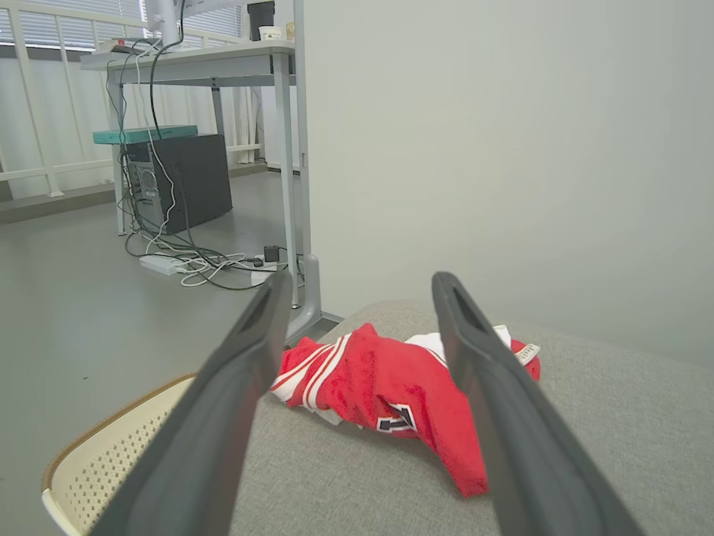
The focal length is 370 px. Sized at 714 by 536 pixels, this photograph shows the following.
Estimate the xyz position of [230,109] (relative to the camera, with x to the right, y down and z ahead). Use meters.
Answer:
(-1.054, -1.320, 3.007)

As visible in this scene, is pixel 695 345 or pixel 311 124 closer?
pixel 695 345

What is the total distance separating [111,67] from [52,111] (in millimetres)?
1163

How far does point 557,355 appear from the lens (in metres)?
0.39

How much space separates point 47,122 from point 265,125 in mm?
1571

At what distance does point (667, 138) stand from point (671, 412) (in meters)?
0.44

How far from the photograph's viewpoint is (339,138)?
32.12 inches

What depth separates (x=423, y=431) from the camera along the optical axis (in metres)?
0.26

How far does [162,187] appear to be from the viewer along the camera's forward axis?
1.74 meters

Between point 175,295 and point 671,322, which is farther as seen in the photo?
point 175,295

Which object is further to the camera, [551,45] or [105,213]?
[105,213]

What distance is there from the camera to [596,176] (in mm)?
585

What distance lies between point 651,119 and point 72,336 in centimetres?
154.2

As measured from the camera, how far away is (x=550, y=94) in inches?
22.87

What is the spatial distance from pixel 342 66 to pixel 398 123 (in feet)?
0.57

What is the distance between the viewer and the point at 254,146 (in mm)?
3358

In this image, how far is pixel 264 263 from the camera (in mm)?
1514

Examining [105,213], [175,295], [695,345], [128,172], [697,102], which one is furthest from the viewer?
[105,213]

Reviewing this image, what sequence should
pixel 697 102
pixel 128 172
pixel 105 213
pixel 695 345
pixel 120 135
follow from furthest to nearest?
pixel 105 213
pixel 128 172
pixel 120 135
pixel 695 345
pixel 697 102

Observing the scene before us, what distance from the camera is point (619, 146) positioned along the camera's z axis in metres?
0.55

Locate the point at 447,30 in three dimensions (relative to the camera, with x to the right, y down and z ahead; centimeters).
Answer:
(16.1, -42.6, 62.7)

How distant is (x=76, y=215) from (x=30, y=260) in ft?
2.34

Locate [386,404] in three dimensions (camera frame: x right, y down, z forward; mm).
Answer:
(21, 99, 267)
